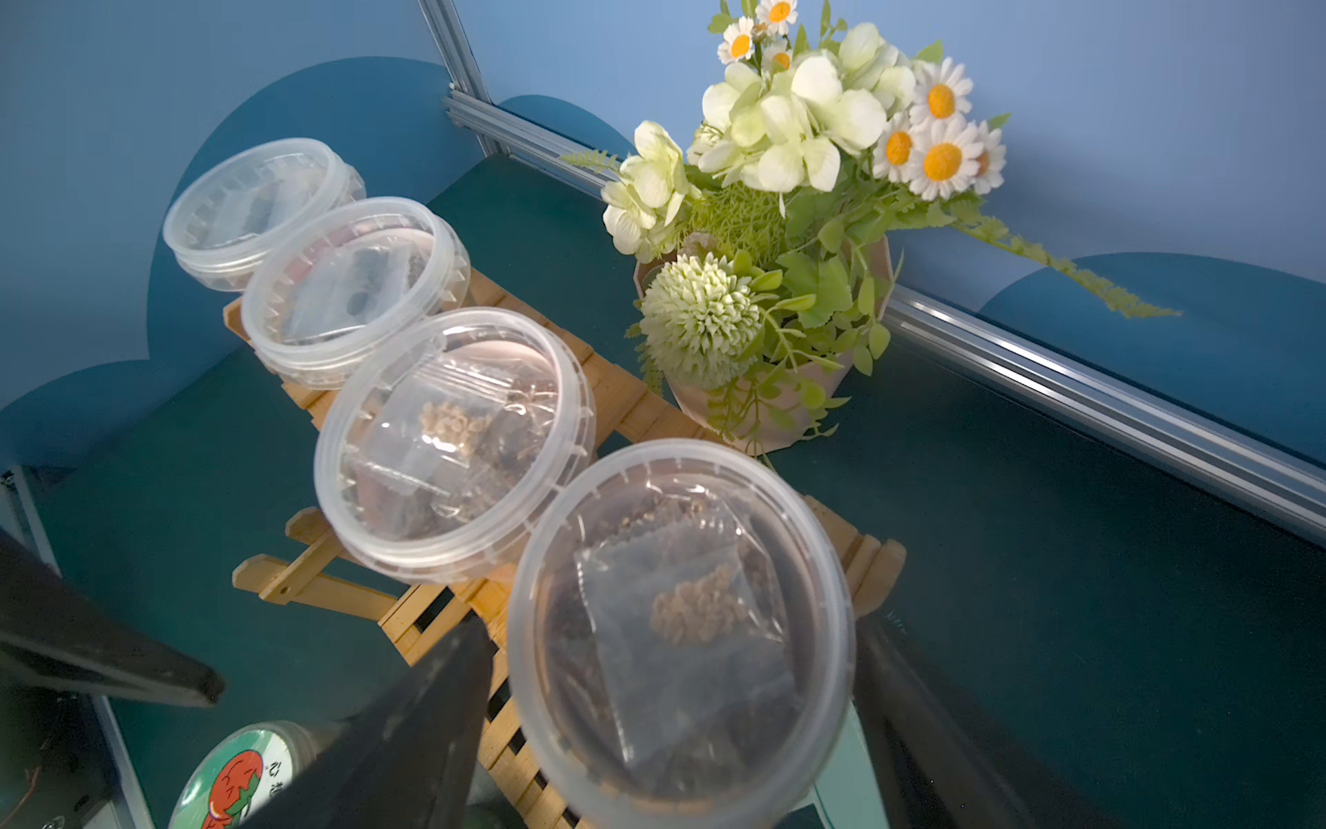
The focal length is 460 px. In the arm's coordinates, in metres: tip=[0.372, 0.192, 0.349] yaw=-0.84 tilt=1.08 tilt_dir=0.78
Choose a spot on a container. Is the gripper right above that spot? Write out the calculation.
Container: at (684, 634)
Where the gripper would land: (666, 655)
Offset right in the image ≈ 0.003 m
Offset up in the image ≈ 0.004 m
Image right, in the arm's axes = (cos(yaw), sin(yaw)) = (cos(-0.84), sin(-0.84)) = (0.667, -0.745)
Image up, in the arm's axes = (-sin(yaw), cos(yaw)) = (0.745, 0.667)
Move = offset right * image right + offset up * image up = 0.003 * (0.667, -0.745) + 0.004 * (0.745, 0.667) = (0.005, 0.000) m
Target = tip + move = (0.372, 0.192) + (0.005, 0.000) = (0.377, 0.192) m
Length of the move = sqrt(0.005^2 + 0.000^2) = 0.005 m
Lined up (within 0.02 m)? 0.005 < 0.02, so yes
